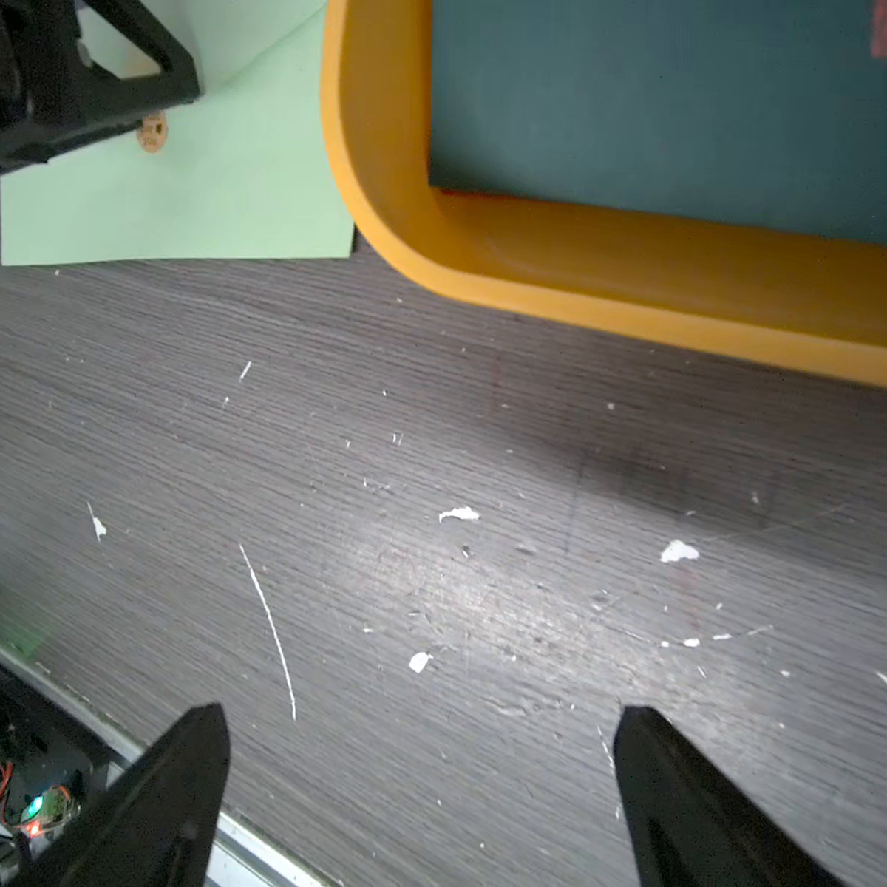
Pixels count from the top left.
* **axial distance tip to the dark green envelope seen at (745, 115):** 74 mm
* **sideways alignment to the dark green envelope seen at (745, 115):** Right: 71 mm
* **wrist image vertical delta from the tool axis to the dark green envelope seen at (745, 115):** Up: 100 mm
